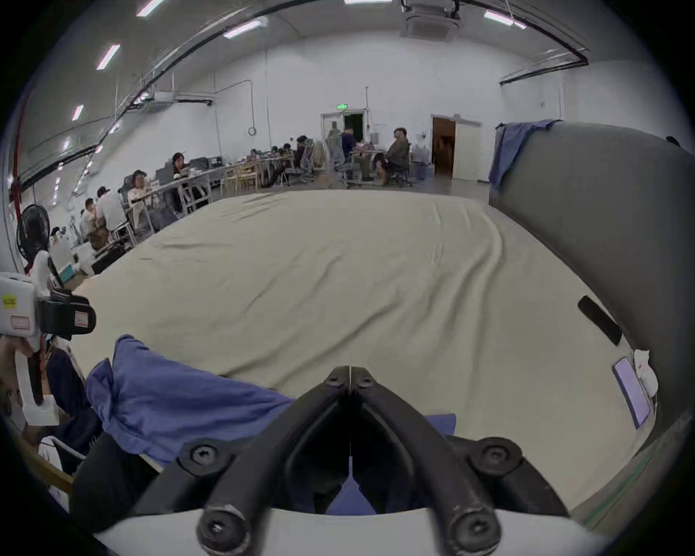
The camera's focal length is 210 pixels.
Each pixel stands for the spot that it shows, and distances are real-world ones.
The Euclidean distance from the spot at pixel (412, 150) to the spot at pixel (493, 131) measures 3.02 metres.
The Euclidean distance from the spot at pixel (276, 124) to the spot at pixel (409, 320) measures 8.24 metres.
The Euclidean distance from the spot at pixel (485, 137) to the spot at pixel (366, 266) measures 7.71 metres.
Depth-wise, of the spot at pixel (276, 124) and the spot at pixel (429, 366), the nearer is the spot at pixel (429, 366).
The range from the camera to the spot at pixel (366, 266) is 0.49 metres.
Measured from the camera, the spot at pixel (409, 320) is 0.34 metres away.
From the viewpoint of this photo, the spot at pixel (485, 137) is 4.88 metres away.
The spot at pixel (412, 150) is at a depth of 5.45 metres.
